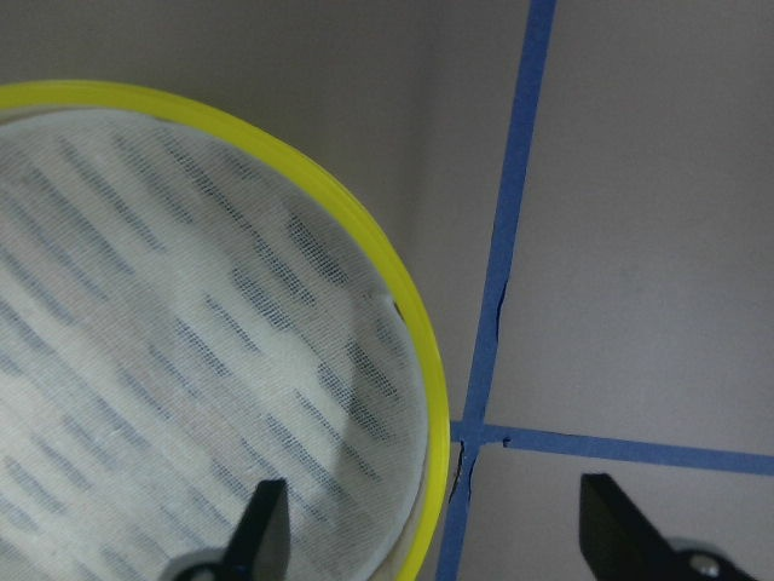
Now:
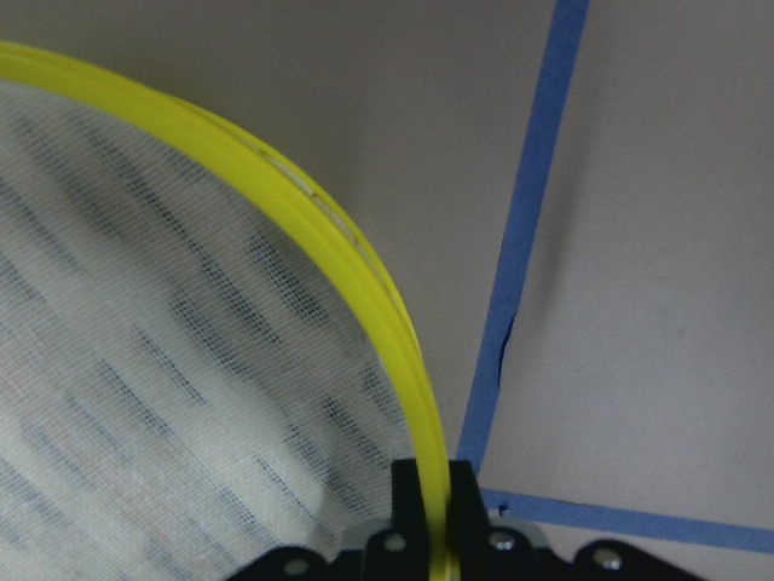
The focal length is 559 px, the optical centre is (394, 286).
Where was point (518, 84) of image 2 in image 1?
[499, 101]
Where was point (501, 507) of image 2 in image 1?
[504, 440]
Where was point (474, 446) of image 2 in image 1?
[480, 389]
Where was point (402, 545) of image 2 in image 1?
on the gripper
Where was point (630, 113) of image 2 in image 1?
[587, 119]
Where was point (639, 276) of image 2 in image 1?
[603, 246]
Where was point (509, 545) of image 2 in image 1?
on the gripper
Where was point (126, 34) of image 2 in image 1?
[199, 78]
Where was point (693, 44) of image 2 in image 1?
[632, 64]
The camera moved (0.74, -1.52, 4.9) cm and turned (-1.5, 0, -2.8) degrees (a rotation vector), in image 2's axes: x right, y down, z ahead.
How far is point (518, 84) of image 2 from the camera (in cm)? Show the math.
Match in image 1: (499, 101)
Lens distortion: small
With the camera's turn undone = (499, 101) rotated by (1.5, 0, 2.8) degrees = (509, 90)
Shift in x = 509 - 518 = -9 px, too small to triangulate
Estimated depth: about 17.0 cm
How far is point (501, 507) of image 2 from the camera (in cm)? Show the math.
Match in image 1: (504, 440)
Lens distortion: small
With the camera's turn undone = (504, 440) rotated by (1.5, 0, 2.8) degrees = (496, 430)
Shift in y = 430 - 507 = -77 px
Pixels from centre = 430 - 286 = 144 px
Depth = (focal length * move down - pixels from centre * move ahead) / shift = (559 * (-1.52) - 144 * 4.9) / (-77) = (-849.68 - 705.6) / (-77) = -1555.28 / (-77) = 20.2 cm
